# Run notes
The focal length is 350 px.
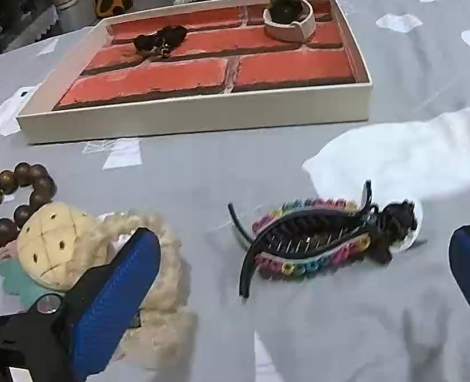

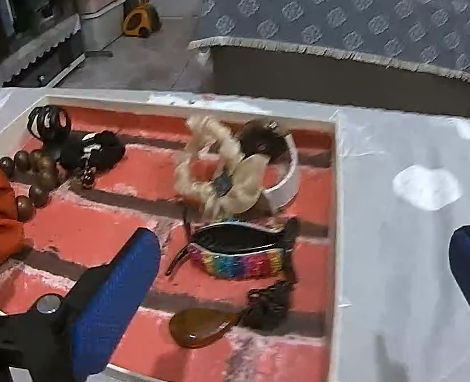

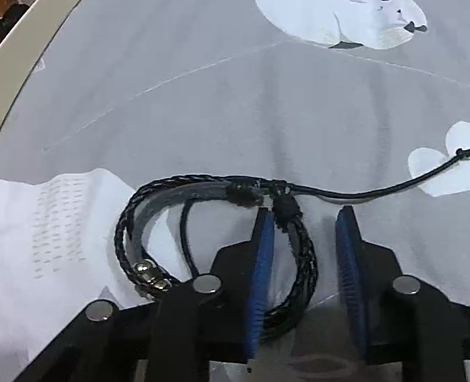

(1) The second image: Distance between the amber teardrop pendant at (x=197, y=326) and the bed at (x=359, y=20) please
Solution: 1.383 m
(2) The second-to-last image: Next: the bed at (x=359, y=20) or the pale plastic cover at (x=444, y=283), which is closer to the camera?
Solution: the pale plastic cover
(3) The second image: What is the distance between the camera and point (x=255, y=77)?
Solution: 1.479 m
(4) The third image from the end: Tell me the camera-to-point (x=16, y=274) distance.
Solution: 0.180 m
